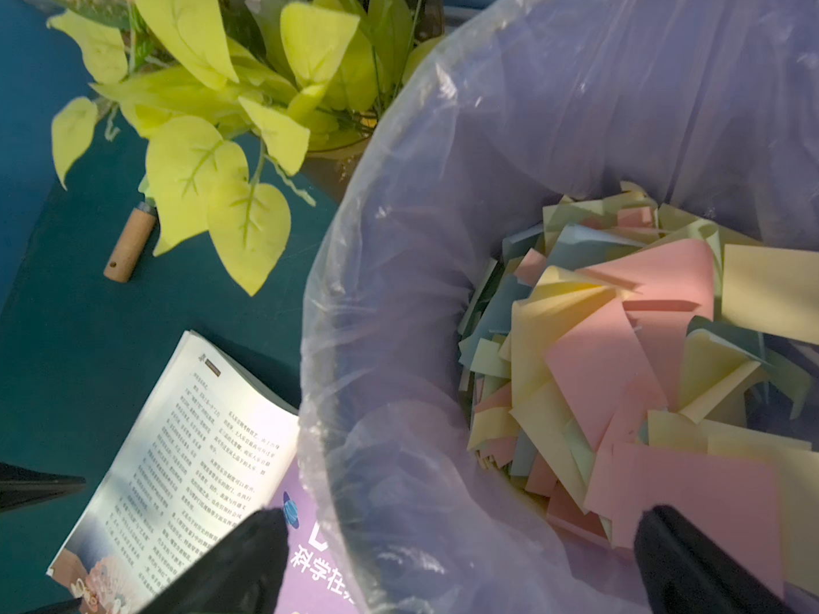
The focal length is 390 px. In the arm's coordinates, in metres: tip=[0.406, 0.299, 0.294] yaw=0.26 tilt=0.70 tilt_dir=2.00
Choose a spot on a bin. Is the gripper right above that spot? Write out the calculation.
Bin: at (680, 80)
Going straight down, the gripper lands at: (461, 526)
Offset right in the picture ≈ 0.089 m
Offset up in the picture ≈ 0.160 m
Picture right, in the arm's axes = (cos(yaw), sin(yaw)) = (cos(0.26), sin(0.26)) = (0.966, 0.257)
Picture up, in the arm's axes = (-sin(yaw), cos(yaw)) = (-0.257, 0.966)
Move = offset right · picture right + offset up · picture up = 0.089 · (0.966, 0.257) + 0.160 · (-0.257, 0.966) = (0.045, 0.177) m
Goal = tip + move = (0.406, 0.299) + (0.045, 0.177) = (0.451, 0.476) m
Distance to move = √(0.045² + 0.177²) = 0.183 m
Lined up (within 0.02 m)? 0.183 ≥ 0.02, so no
